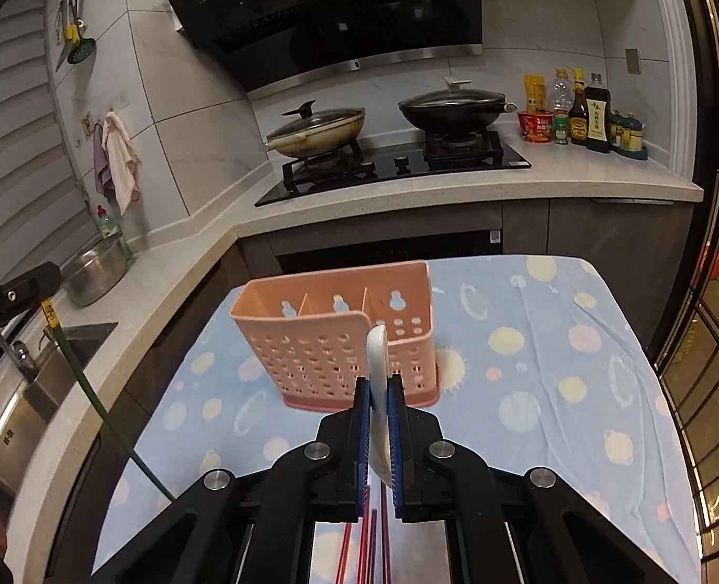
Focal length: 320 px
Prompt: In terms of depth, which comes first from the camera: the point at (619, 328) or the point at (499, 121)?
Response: The point at (619, 328), it seems.

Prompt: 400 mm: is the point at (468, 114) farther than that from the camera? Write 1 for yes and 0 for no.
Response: 1

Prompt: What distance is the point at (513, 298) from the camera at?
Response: Roughly 423 mm from the viewpoint.

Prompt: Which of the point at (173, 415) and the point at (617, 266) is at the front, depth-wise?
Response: The point at (173, 415) is the nearer one.

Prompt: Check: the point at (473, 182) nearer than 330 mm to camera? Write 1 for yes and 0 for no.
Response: 0

